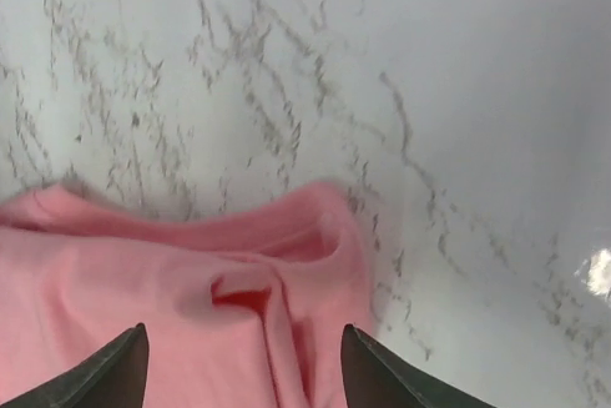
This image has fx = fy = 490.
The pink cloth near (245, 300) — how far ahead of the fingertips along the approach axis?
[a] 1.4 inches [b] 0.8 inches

a

